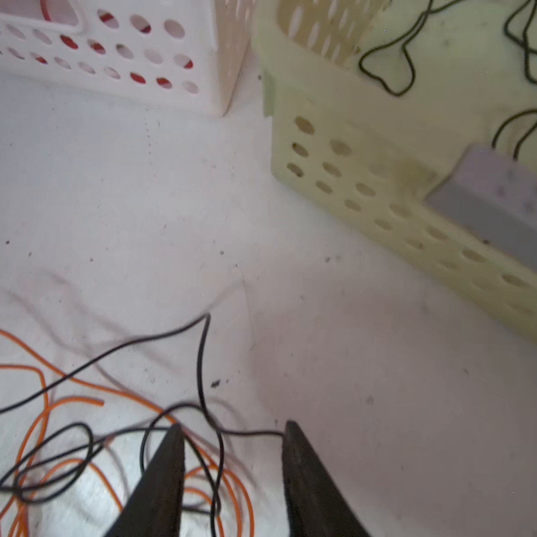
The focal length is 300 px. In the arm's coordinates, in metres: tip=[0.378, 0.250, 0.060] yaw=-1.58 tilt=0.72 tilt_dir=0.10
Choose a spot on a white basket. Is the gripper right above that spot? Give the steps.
White basket: at (160, 51)
Going straight down, the gripper lands at: (235, 409)
Offset right in the picture: about -0.027 m
Offset up in the picture: about 0.145 m
Picture right, in the arm's axes = (cos(yaw), sin(yaw)) = (cos(-1.58), sin(-1.58)) = (-0.009, -1.000)
Picture up, in the arm's axes = (-sin(yaw), cos(yaw)) = (1.000, -0.009)
Move = offset right * picture right + offset up * picture up = -0.027 * (-0.009, -1.000) + 0.145 * (1.000, -0.009) = (0.145, 0.026) m
Goal = tip + move = (0.378, 0.250) + (0.145, 0.026) = (0.523, 0.276) m
Length of the move = sqrt(0.145^2 + 0.026^2) = 0.147 m
Lined up (within 0.02 m)? 0.147 >= 0.02, so no
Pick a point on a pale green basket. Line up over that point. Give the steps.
Pale green basket: at (363, 153)
Going straight down, the gripper lands at: (235, 409)
Offset right in the picture: about 0.047 m
Offset up in the picture: about 0.082 m
Picture right, in the arm's axes = (cos(yaw), sin(yaw)) = (cos(-1.58), sin(-1.58)) = (-0.009, -1.000)
Picture up, in the arm's axes = (-sin(yaw), cos(yaw)) = (1.000, -0.009)
Move = offset right * picture right + offset up * picture up = 0.047 * (-0.009, -1.000) + 0.082 * (1.000, -0.009) = (0.082, -0.048) m
Goal = tip + move = (0.378, 0.250) + (0.082, -0.048) = (0.460, 0.202) m
Length of the move = sqrt(0.082^2 + (-0.048)^2) = 0.095 m
Lined up before moving (within 0.02 m)? 0.095 >= 0.02, so no
